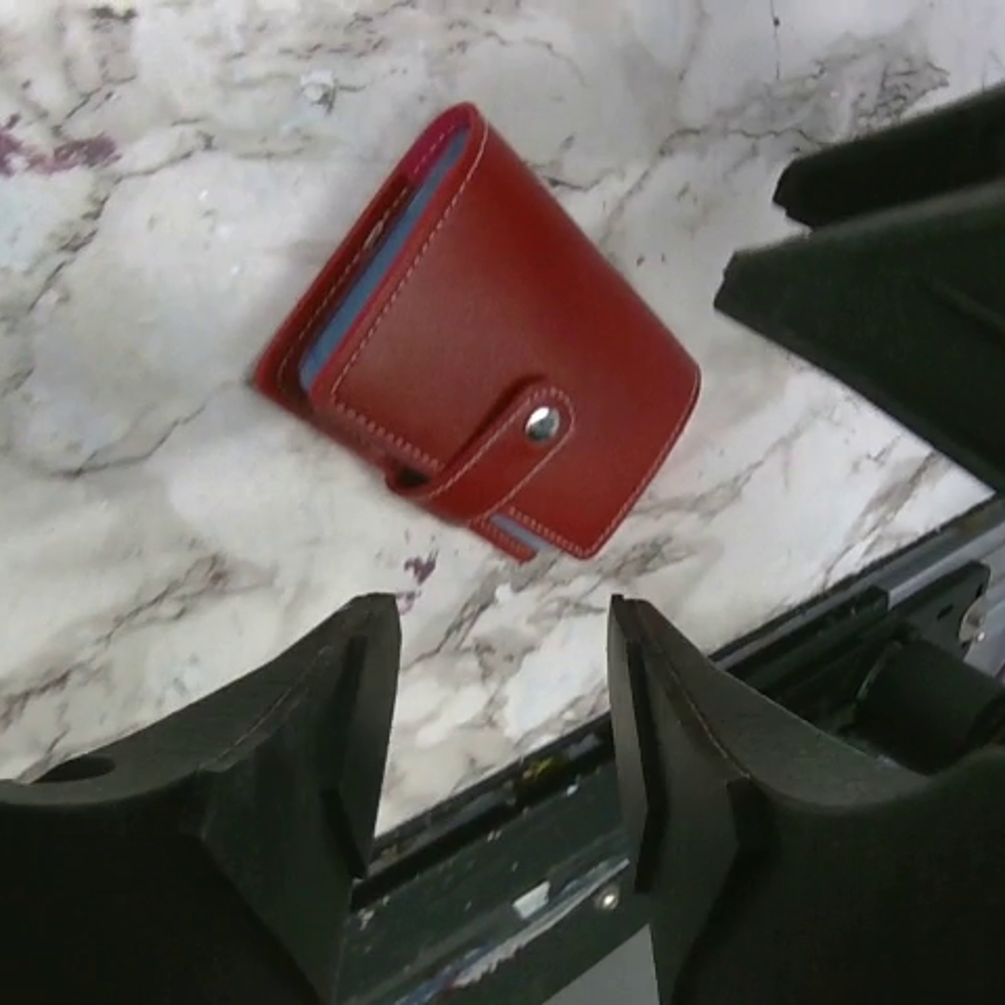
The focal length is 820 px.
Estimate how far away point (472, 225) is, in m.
0.173
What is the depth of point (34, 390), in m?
0.158
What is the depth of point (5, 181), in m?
0.142
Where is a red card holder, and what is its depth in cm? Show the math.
Position in the image: (470, 346)
Endpoints: (396, 493), (587, 239)
Span in the image = √((587 − 396)² + (493 − 239)²) = 318 px
Physical span ≈ 7.7 cm
Distance = focal length × physical span / span in the image = 820 × 7.7 / 318 = 19.9 cm
